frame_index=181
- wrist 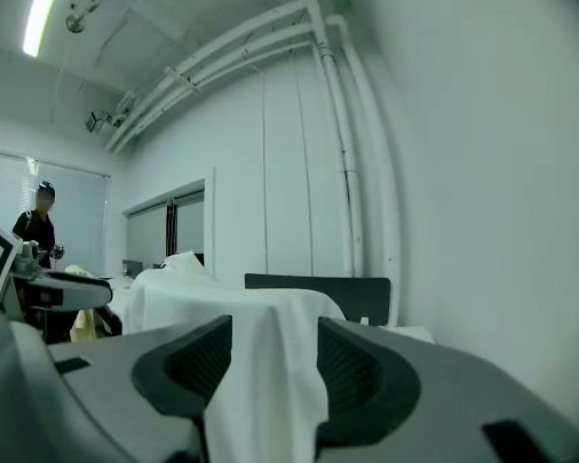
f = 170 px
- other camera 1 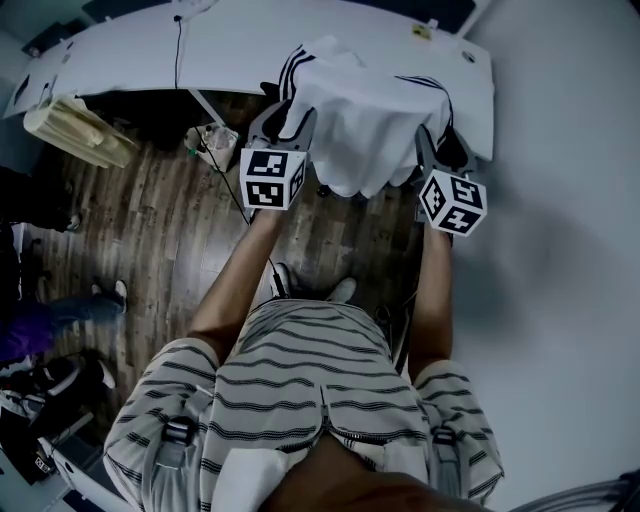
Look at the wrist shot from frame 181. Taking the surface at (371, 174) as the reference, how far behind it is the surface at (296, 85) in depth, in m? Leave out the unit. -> 0.183
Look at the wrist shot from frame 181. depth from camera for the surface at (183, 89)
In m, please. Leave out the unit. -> 1.281
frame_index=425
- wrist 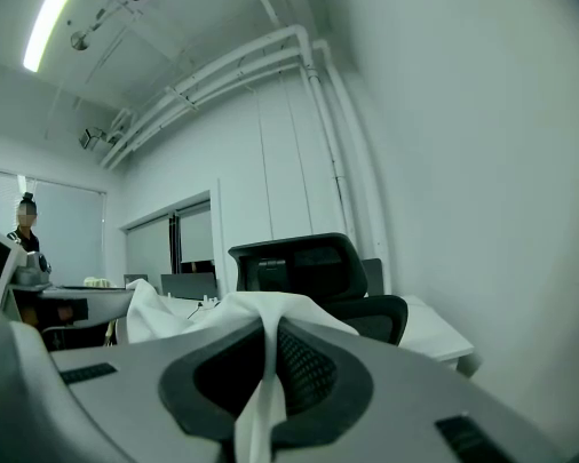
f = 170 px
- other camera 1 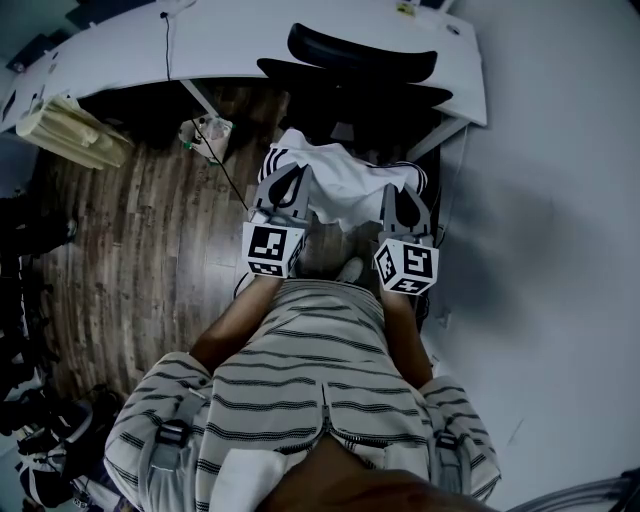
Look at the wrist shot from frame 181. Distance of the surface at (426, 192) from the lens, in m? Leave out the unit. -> 0.813
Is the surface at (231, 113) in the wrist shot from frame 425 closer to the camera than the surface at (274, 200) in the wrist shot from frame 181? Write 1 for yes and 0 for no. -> 0
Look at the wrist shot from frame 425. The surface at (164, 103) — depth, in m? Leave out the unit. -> 1.310
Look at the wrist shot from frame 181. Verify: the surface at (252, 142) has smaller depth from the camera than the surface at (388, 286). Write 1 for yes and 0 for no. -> 0
